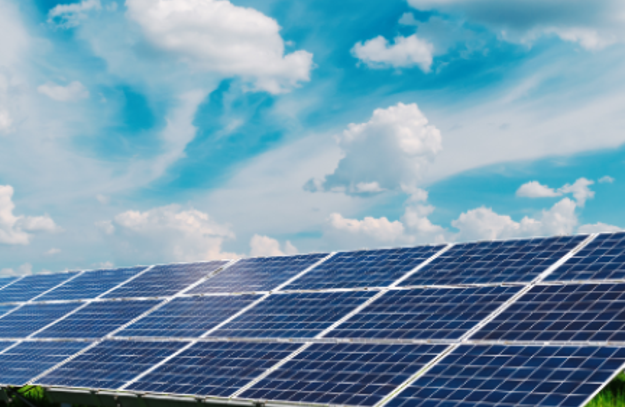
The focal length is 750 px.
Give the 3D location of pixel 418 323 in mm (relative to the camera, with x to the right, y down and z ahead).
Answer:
(1779, 2007, 12481)

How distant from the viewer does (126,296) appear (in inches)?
782

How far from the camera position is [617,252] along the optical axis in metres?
14.1

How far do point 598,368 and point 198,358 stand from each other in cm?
688

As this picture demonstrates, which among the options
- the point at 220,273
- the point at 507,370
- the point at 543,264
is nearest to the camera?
the point at 507,370

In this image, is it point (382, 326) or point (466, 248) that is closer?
point (382, 326)

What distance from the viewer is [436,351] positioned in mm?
11193

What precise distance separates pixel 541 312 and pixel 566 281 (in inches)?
59.5

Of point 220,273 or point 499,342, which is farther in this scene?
point 220,273

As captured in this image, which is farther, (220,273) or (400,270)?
(220,273)

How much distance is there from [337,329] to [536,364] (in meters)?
4.08

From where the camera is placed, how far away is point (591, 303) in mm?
11776

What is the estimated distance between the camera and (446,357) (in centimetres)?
1089

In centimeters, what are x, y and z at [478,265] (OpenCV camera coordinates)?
(336, 127, 1512)

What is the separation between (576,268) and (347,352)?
4.80 metres

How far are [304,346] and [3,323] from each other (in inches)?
422

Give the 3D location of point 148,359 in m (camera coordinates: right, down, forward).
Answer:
(-2.98, 2.86, 13.81)

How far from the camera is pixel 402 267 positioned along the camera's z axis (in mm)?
16335

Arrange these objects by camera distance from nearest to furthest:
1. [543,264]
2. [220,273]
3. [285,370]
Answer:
[285,370]
[543,264]
[220,273]

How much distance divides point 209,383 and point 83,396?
2454mm

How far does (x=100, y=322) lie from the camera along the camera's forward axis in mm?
17658

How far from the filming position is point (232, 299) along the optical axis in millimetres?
17109

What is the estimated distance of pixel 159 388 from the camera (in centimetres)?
1218
